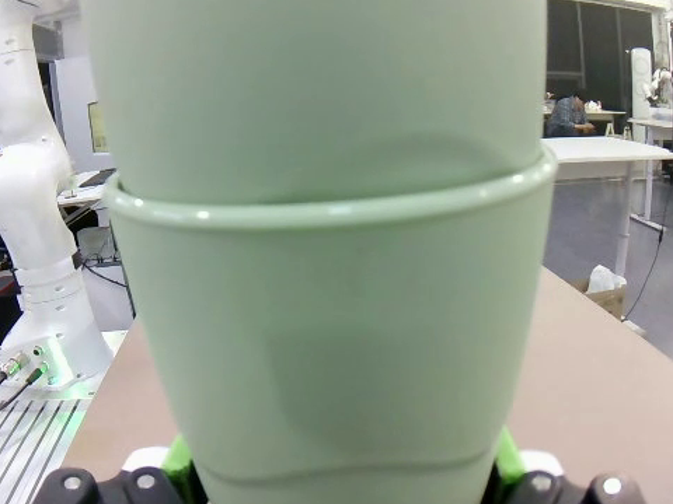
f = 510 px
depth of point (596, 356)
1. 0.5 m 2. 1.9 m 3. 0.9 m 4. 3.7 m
1. 0.5 m
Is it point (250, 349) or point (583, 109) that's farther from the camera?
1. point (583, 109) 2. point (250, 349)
1. point (583, 109)
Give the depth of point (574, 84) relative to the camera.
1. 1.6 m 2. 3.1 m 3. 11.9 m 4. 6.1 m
4. 6.1 m
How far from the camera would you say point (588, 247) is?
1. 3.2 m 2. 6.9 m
1. 3.2 m
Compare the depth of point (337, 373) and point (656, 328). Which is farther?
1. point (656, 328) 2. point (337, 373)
1. point (656, 328)
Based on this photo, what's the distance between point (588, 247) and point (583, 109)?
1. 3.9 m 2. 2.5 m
1. 3.9 m
